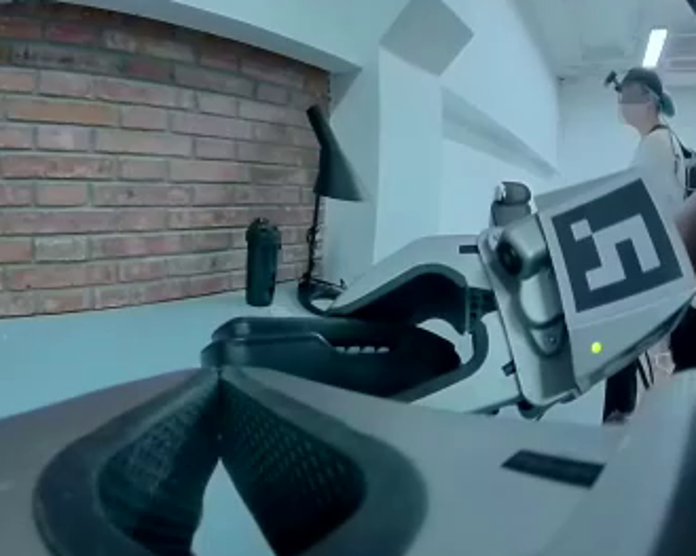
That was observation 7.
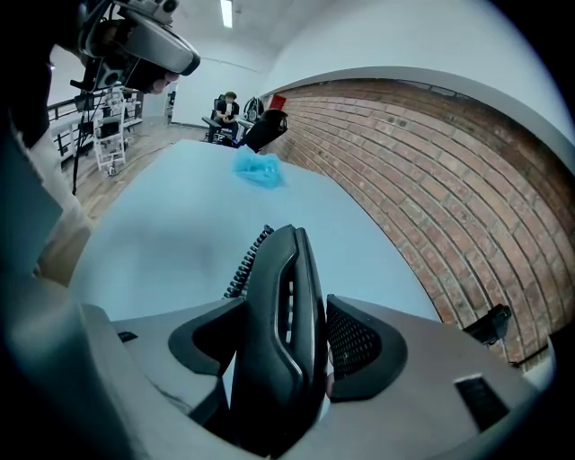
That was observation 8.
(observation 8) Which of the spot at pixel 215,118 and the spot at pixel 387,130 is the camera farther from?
the spot at pixel 215,118
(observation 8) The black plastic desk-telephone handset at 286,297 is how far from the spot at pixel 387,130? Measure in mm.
approx 777 mm
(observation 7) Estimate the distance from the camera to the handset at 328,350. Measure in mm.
The depth is 180 mm.
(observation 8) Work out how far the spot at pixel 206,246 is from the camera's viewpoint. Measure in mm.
169 mm or so.
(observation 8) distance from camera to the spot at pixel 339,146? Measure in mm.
Around 721 mm.
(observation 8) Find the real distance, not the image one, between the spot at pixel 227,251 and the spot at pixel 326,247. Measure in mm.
Roughly 187 mm in a straight line.
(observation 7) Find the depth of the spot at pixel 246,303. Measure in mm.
It's about 757 mm away.
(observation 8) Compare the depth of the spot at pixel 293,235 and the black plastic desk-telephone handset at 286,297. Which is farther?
The spot at pixel 293,235 is deeper.
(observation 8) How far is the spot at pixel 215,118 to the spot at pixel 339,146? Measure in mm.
Approximately 2867 mm.
